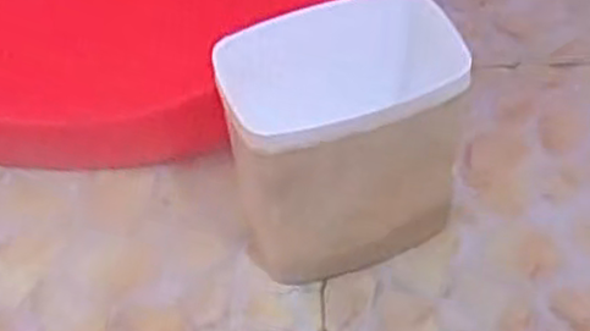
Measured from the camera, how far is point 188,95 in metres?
0.671

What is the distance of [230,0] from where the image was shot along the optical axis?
79.5 cm

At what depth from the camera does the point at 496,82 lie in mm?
721

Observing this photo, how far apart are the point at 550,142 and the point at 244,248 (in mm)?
258

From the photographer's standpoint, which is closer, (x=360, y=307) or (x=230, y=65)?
(x=230, y=65)

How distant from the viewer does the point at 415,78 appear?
1.700 ft

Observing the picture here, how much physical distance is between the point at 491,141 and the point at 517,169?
0.032 meters

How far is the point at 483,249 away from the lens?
24.64 inches

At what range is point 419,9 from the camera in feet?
1.807

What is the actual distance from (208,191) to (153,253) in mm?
66

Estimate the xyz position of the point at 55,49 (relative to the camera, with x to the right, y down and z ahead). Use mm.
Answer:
(-196, -95, 740)

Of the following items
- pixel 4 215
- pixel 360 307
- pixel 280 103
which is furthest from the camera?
pixel 4 215

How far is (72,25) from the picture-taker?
30.14 inches

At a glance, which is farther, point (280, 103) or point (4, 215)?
point (4, 215)

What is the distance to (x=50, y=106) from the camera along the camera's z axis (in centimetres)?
68.2

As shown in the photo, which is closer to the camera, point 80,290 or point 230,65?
point 230,65

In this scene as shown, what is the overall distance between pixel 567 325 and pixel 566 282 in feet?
0.111

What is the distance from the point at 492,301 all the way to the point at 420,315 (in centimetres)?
5.4

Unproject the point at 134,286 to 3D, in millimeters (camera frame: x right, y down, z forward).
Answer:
(-113, 86, 626)

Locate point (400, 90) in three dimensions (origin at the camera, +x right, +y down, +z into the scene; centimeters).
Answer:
(6.3, -4.4, 51.6)

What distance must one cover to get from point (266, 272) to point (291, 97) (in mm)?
163

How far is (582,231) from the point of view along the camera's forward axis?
0.632m

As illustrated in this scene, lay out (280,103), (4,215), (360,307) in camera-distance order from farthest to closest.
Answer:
(4,215)
(360,307)
(280,103)
